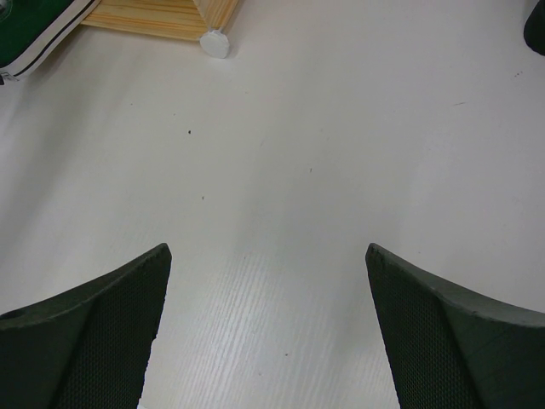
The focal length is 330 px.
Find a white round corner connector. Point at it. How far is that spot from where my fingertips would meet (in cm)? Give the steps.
Where the fingertips would meet: pixel (266, 252), depth ≈ 14.9 cm
White round corner connector: pixel (215, 42), depth ≈ 39.9 cm
Ahead = object depth − fingertip depth = 39.9 − 14.9 = 25.0 cm
Right of the fingertips ≈ -6.5 cm
Down from the fingertips ≈ -21.7 cm
Straight-line distance = √(ahead² + right² + down²) = √(25.0² + (-6.5)² + (-21.7)²) = 33.7 cm
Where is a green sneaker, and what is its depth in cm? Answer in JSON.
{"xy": [35, 25], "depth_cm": 43.2}
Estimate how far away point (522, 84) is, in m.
0.324
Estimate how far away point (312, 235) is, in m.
0.321
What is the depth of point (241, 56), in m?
0.414
